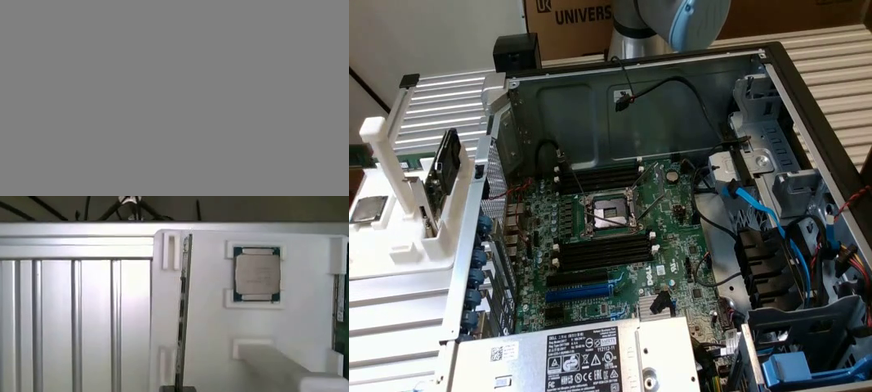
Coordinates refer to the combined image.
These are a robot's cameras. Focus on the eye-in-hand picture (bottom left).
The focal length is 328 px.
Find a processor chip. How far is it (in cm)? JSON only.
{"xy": [256, 274], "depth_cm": 30.7}
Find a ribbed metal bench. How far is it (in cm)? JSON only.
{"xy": [13, 337], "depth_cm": 32.4}
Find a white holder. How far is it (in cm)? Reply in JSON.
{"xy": [220, 346], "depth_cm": 31.7}
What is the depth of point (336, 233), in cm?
32.5
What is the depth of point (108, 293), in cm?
32.7
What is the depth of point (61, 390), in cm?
32.5
